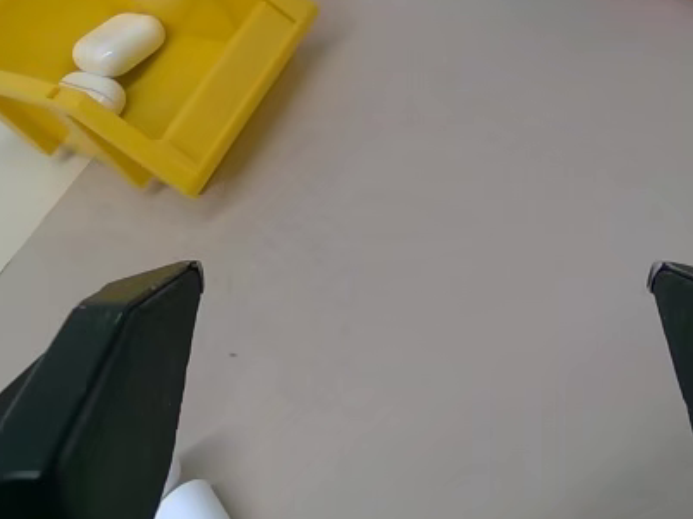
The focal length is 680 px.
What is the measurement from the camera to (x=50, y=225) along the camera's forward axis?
364mm

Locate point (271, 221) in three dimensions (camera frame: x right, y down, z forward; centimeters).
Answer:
(-3.3, -1.7, 30.1)

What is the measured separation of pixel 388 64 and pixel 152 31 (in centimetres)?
14.8

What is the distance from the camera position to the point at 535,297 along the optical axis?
233 mm

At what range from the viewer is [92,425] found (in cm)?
6.4

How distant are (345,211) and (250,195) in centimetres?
5.2

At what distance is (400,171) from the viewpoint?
0.286 m

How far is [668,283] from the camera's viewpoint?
0.314 ft

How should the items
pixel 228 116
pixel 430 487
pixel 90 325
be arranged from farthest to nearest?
pixel 228 116, pixel 430 487, pixel 90 325

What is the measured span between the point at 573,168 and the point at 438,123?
6.4 cm

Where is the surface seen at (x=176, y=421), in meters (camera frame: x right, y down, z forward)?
(-0.023, 0.022, 0.093)

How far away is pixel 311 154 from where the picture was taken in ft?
1.021

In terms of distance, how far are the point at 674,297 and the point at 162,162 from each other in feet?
0.766

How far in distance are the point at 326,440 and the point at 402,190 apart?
106 mm

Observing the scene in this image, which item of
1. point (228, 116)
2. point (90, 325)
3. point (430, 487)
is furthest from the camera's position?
point (228, 116)

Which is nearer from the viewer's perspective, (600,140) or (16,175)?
(600,140)

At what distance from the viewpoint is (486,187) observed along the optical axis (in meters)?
0.265

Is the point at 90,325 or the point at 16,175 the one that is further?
the point at 16,175

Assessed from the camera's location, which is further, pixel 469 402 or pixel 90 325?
pixel 469 402

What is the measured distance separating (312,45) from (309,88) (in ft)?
0.100

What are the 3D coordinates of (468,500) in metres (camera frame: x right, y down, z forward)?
(0.037, 0.074, 0.206)

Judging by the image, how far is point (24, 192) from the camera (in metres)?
0.386

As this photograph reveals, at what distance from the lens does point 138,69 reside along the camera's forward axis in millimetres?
394
